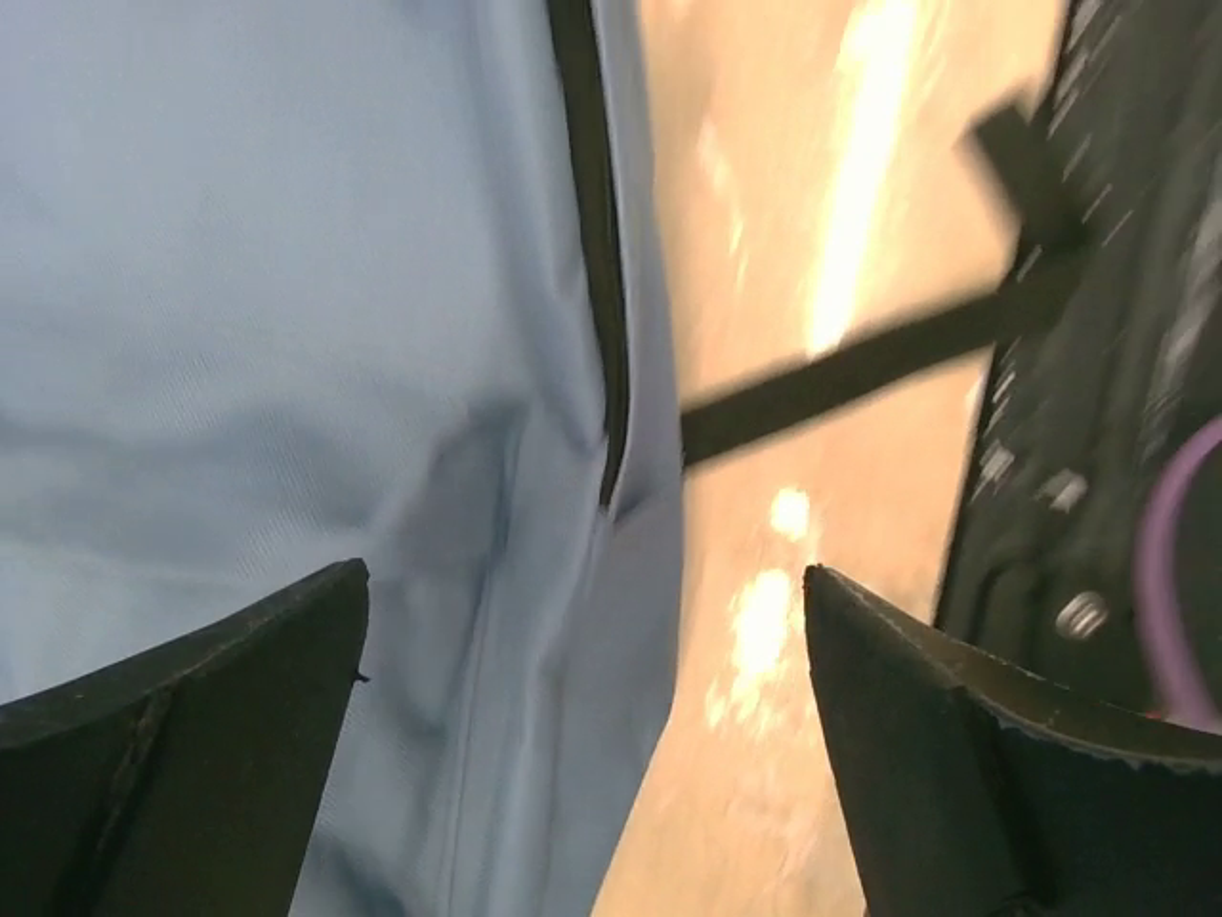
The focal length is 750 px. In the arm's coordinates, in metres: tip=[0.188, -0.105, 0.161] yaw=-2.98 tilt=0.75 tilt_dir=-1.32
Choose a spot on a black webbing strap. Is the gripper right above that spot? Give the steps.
Black webbing strap: pixel (732, 421)
Where the gripper would land: (630, 489)
Error right in the image ≈ 0.041 m
Error up in the image ≈ 0.028 m
Image right, in the arm's axes = (cos(yaw), sin(yaw)) = (cos(-2.98), sin(-2.98)) = (-0.987, -0.161)
Image up, in the arm's axes = (-sin(yaw), cos(yaw)) = (0.161, -0.987)
Move = error right · image right + error up · image up = 0.041 · (-0.987, -0.161) + 0.028 · (0.161, -0.987) = (-0.036, -0.034) m
New position = tip + move = (0.188, -0.105) + (-0.036, -0.034) = (0.152, -0.139) m
Length of the move = √((-0.036)² + (-0.034)²) = 0.050 m
Lined up (within 0.02 m)? 0.050 ≥ 0.02, so no
